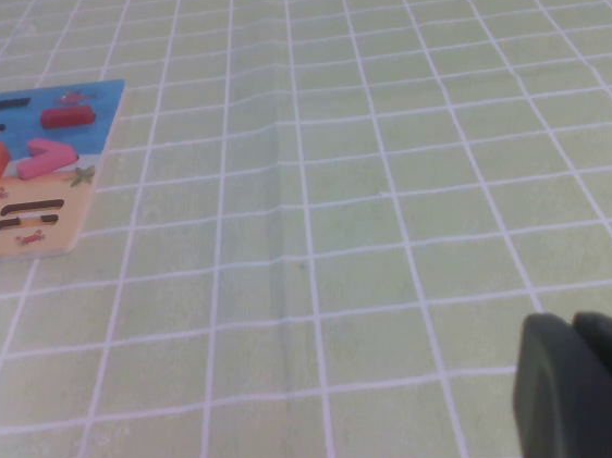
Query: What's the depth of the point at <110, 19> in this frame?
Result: approximately 55.3 centimeters
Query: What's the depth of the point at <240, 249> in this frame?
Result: approximately 32.3 centimeters
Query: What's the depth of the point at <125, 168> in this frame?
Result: approximately 38.7 centimeters
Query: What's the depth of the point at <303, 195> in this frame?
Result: approximately 34.9 centimeters
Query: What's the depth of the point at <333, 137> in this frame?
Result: approximately 38.6 centimeters
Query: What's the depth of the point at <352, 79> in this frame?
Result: approximately 43.2 centimeters
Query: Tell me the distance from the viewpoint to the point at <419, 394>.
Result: approximately 25.1 centimeters
